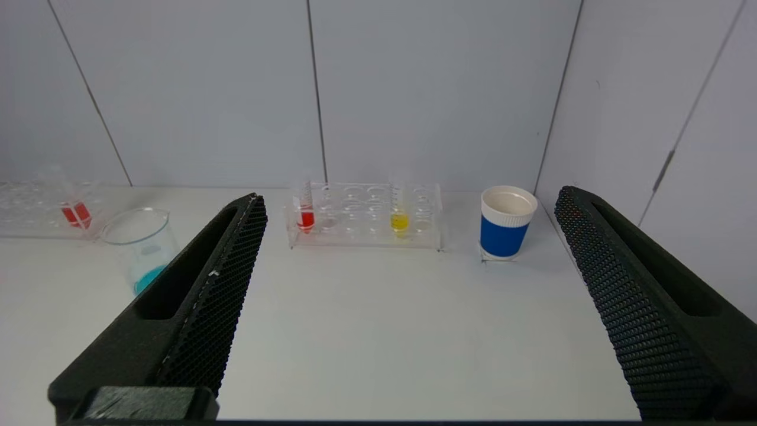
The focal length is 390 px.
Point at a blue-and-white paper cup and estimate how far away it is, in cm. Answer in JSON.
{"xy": [508, 202], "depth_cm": 54.4}
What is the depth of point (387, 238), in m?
0.597
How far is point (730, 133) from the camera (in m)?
0.312
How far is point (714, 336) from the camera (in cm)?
7.0
